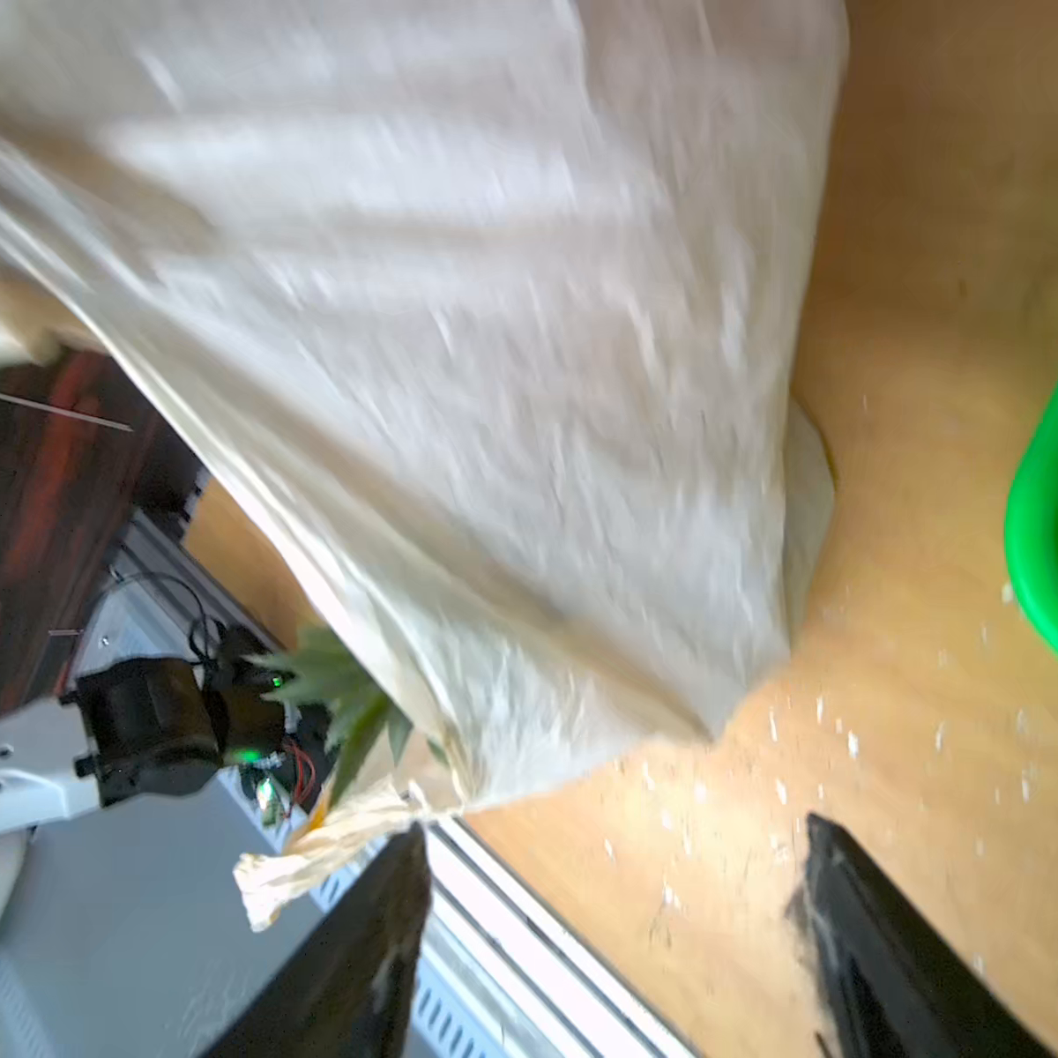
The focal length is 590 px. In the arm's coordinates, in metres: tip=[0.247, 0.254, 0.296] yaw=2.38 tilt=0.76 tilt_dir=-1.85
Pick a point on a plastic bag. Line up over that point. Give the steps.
Plastic bag: pixel (429, 244)
Going straight down, the gripper lands at: (801, 708)
Offset right in the image ≈ -0.051 m
Offset up in the image ≈ 0.121 m
Image right, in the arm's axes = (cos(yaw), sin(yaw)) = (cos(2.38), sin(2.38)) = (-0.724, 0.690)
Image up, in the arm's axes = (-sin(yaw), cos(yaw)) = (-0.690, -0.724)
Move = offset right × image right + offset up × image up = -0.051 × (-0.724, 0.690) + 0.121 × (-0.690, -0.724) = (-0.047, -0.123) m
Target = tip + move = (0.247, 0.254) + (-0.047, -0.123) = (0.200, 0.131) m
Distance to move = √((-0.047)² + (-0.123)²) = 0.132 m
Lined up before moving (within 0.02 m)? 0.132 ≥ 0.02, so no
